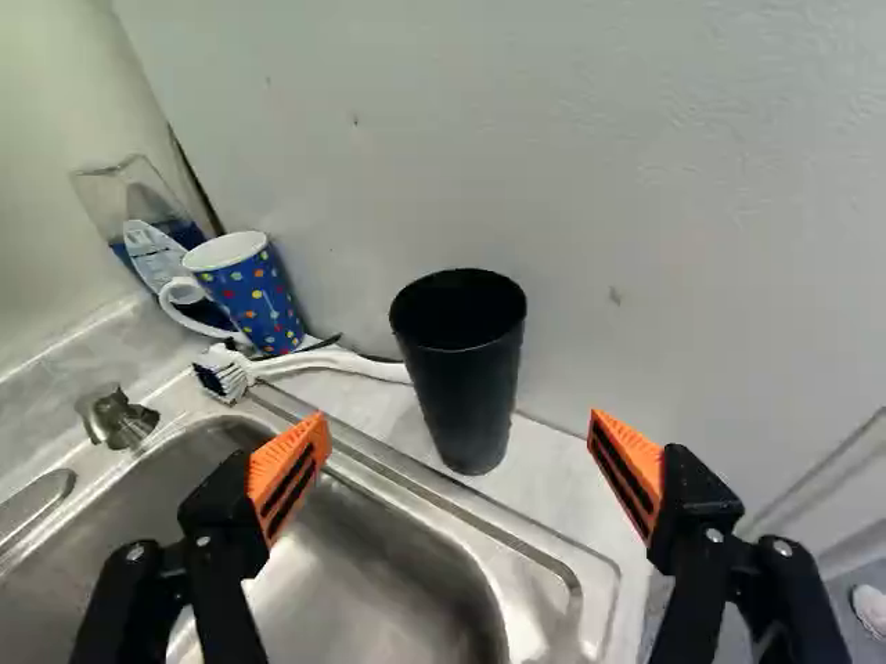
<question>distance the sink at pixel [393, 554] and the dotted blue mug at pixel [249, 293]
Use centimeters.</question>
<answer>30.5 centimeters</answer>
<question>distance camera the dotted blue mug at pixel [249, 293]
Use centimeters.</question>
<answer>36.4 centimeters</answer>
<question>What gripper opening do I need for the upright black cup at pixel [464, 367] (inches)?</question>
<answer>2.9 inches</answer>
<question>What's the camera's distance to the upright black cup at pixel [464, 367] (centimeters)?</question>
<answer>19.0 centimeters</answer>
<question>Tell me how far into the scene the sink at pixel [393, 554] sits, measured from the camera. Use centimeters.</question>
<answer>28.1 centimeters</answer>
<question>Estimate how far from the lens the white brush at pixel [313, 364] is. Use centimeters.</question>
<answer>39.7 centimeters</answer>
